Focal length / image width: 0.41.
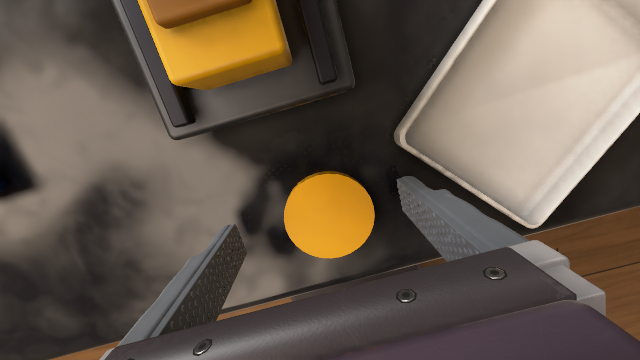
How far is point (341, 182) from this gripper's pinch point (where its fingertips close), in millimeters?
28

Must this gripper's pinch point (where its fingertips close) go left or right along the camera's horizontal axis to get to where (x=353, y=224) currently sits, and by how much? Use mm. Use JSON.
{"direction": "right", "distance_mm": 24}

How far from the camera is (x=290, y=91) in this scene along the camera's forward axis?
0.148 m

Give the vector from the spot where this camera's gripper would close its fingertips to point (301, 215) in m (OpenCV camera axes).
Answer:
(-0.013, 0.000, 0.006)

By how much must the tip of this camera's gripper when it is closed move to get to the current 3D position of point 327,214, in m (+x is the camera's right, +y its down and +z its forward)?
(0.006, -0.001, 0.006)

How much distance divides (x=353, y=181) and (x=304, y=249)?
6.1 centimetres

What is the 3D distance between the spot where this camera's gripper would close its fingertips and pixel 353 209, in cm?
2.5

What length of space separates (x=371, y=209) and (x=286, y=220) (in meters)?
0.060

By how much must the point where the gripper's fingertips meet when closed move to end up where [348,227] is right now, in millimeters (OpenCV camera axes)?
(21, 9, 9)

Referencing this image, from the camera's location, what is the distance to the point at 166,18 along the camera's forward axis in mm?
97

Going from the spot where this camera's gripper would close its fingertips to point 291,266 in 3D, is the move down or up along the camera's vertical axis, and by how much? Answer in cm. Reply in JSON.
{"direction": "down", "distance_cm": 4.1}

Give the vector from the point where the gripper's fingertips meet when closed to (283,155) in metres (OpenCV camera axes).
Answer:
(-0.025, -0.042, 0.003)

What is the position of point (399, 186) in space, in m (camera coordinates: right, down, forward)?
(0.050, 0.004, 0.172)

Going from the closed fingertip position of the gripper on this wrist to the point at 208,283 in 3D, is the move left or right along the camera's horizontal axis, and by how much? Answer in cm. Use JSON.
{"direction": "left", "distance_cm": 5.4}

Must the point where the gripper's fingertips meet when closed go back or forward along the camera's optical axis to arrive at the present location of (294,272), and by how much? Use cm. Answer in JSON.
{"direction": "forward", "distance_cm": 2.7}

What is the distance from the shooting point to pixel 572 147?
0.615ft

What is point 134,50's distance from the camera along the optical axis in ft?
0.463

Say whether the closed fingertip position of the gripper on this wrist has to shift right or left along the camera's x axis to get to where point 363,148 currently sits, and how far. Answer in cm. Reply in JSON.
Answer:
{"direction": "right", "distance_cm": 3.0}

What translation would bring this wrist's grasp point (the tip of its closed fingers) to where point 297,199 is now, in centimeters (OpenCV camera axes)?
(-1.5, -1.2, 0.3)

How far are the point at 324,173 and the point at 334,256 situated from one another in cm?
6.3
